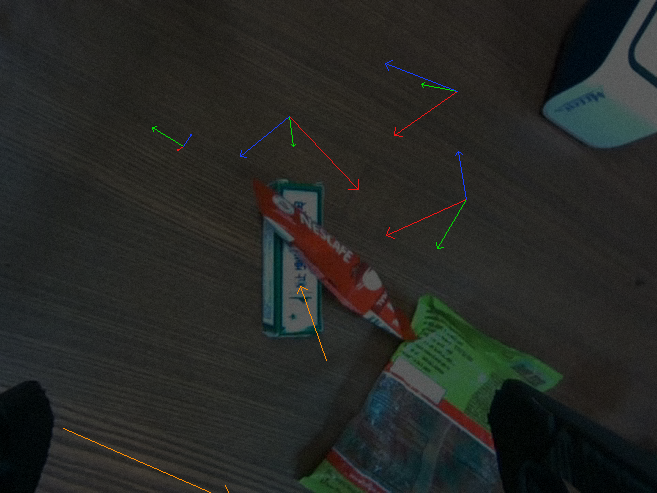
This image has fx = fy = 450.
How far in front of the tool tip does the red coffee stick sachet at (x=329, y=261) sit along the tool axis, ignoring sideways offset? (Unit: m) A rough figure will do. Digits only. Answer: 0.18
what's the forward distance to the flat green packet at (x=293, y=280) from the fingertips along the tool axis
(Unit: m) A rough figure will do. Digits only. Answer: 0.17
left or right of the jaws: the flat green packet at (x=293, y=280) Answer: right
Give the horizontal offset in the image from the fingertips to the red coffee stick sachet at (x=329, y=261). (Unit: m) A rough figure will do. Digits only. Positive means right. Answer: 0.03
